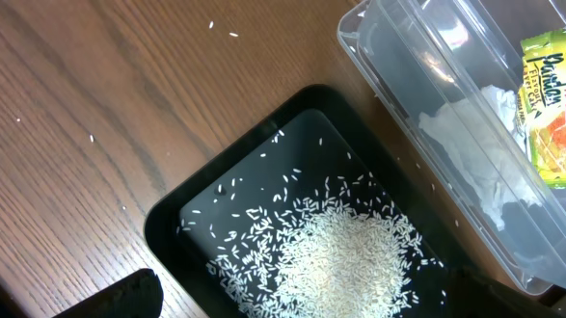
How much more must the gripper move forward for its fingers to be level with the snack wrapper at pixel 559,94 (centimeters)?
Approximately 18.7 cm.

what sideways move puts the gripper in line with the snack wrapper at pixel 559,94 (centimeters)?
Right 21.2 cm.

